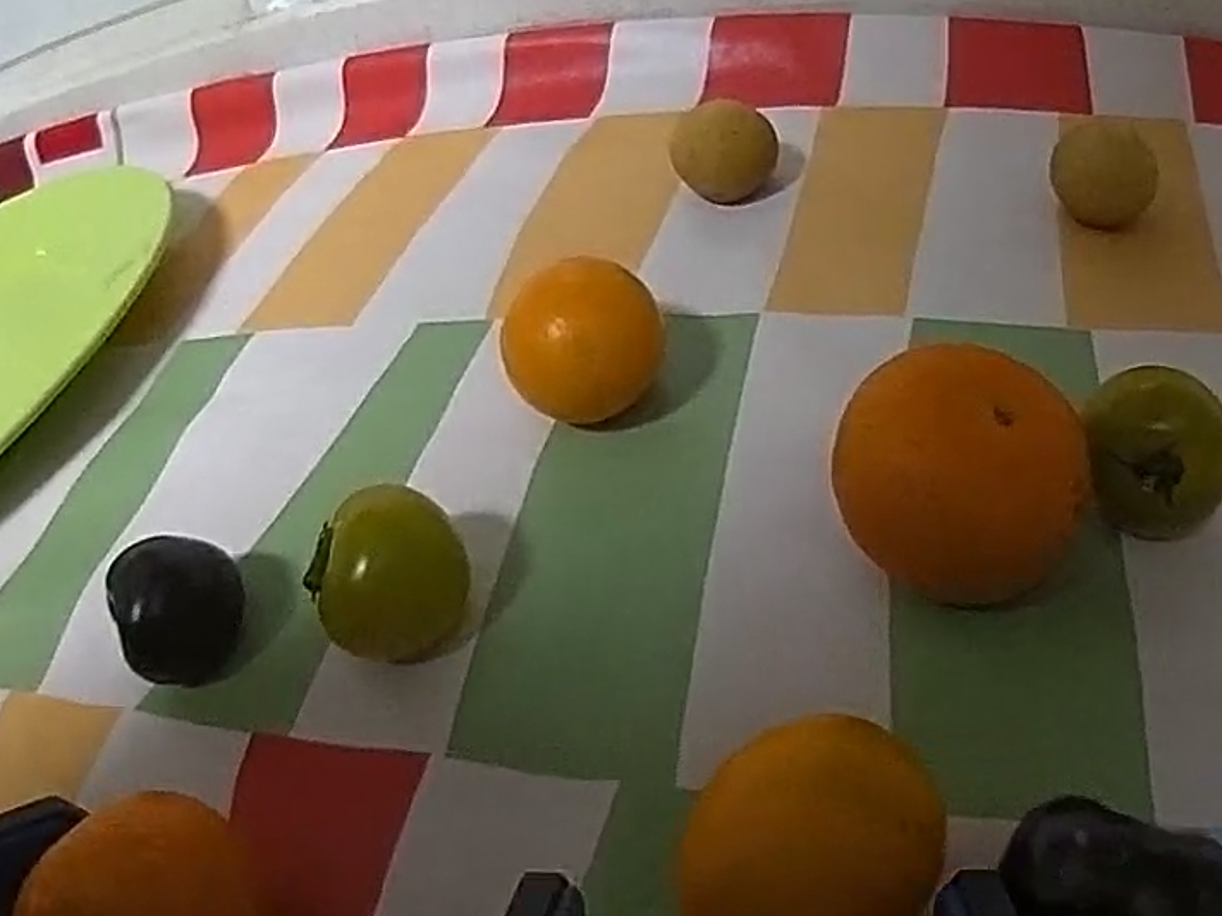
If the largest orange at column 958, row 468 were shoved sideways into the green tomato at column 384, row 576, which side of the largest orange at column 958, row 468 would take the hit, right or left, as the camera sees it?
=> left
Which half of the frame is the better place to drop a tool that must not touch the green tomato at column 384, row 576, right or left?
=> right
Which border of the image, right or left, is nearer to the largest orange at column 958, row 468?
=> right
